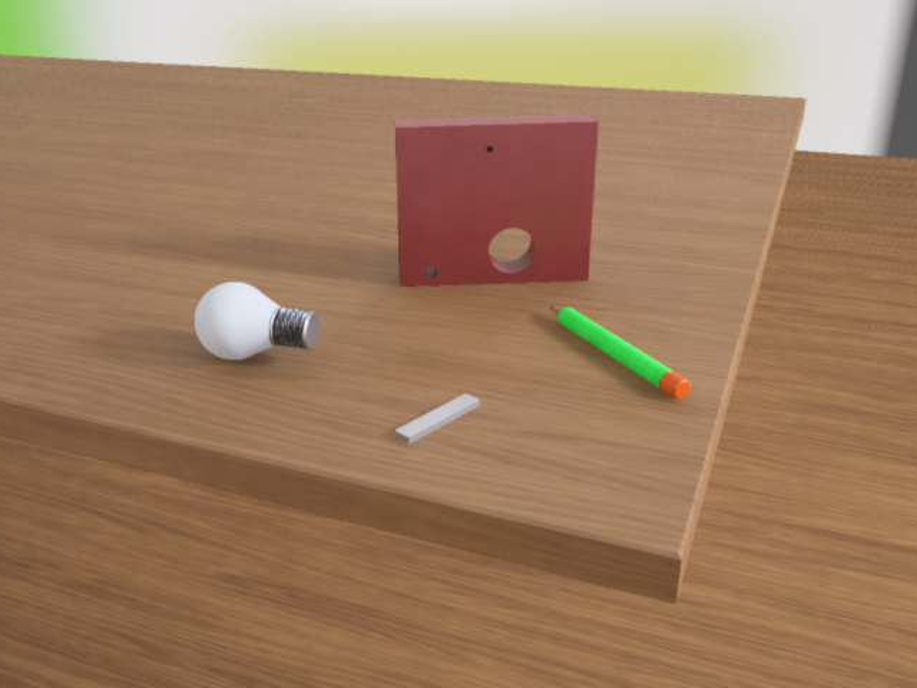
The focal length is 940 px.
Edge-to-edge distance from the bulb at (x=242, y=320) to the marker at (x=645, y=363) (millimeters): 173
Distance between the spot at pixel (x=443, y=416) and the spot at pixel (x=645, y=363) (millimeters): 139
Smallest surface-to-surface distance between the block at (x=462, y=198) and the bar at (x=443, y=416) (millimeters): 188
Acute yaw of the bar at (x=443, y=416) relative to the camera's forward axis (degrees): 42
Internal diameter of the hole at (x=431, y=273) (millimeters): 9
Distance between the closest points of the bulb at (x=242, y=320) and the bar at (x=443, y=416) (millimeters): 100
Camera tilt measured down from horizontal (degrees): 25
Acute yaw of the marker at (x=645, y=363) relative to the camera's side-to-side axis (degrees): 62
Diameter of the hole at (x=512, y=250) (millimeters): 37
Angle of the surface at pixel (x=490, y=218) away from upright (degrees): 0
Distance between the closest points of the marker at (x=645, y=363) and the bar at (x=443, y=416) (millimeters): 106
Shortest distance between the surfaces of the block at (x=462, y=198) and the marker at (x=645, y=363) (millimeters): 64
